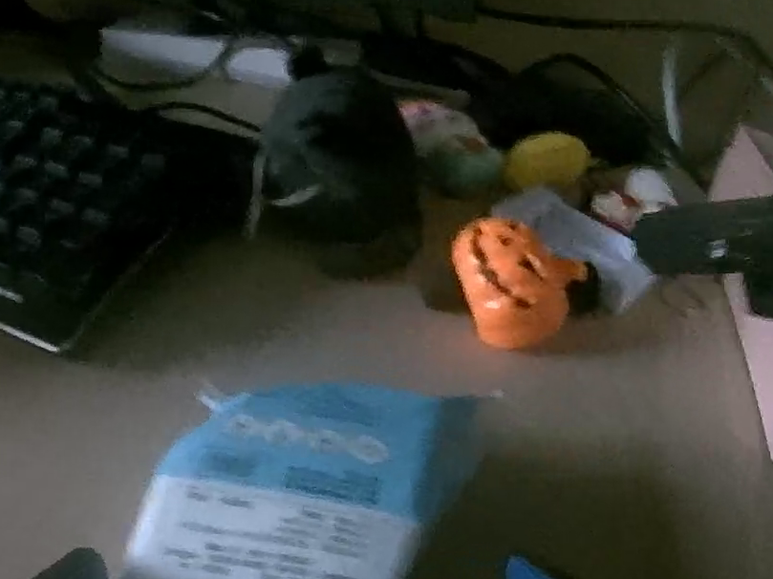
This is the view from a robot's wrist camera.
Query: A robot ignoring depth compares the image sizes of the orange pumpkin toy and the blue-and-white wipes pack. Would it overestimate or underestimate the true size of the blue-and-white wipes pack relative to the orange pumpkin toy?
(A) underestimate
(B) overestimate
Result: B
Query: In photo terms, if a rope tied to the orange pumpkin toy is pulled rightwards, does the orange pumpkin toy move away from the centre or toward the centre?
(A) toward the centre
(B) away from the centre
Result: B
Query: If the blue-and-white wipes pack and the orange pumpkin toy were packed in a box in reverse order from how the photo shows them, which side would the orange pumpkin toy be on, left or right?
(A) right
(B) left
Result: B
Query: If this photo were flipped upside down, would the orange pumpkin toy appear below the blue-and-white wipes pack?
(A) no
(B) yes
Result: B
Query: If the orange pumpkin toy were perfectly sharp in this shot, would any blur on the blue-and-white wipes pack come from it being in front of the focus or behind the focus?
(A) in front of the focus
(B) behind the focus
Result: A
